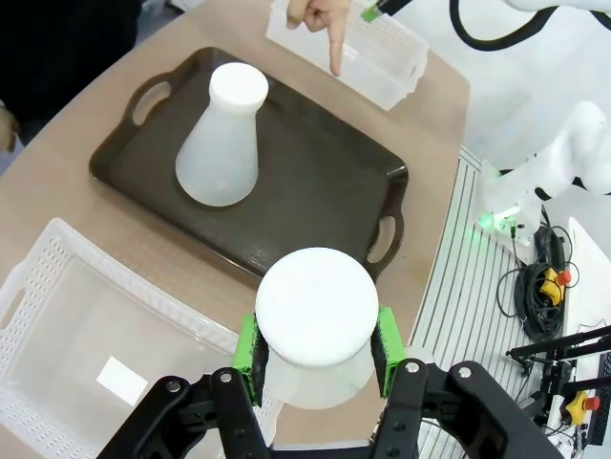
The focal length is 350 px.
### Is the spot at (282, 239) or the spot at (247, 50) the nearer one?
spot at (282, 239)

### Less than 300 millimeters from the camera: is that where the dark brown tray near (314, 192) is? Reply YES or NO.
NO

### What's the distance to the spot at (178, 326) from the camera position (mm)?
354

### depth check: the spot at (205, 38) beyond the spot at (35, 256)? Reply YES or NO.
YES

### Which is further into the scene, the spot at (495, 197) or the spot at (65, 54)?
spot at (495, 197)

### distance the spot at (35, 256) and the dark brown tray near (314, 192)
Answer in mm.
361

